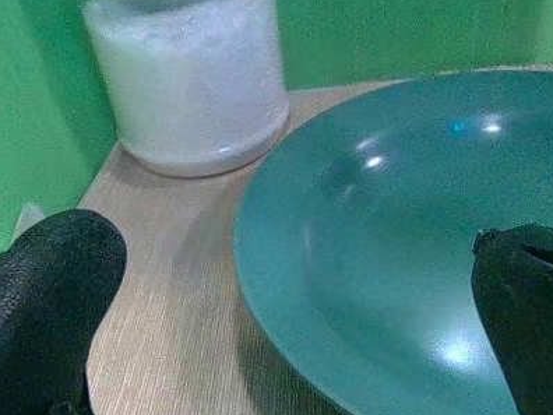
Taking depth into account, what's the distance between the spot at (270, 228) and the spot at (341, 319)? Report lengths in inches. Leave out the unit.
2.2
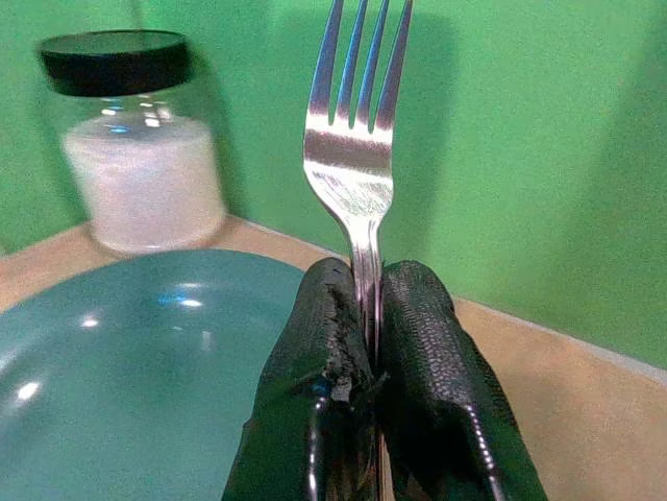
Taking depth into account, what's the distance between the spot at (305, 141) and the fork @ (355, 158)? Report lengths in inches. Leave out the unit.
0.6
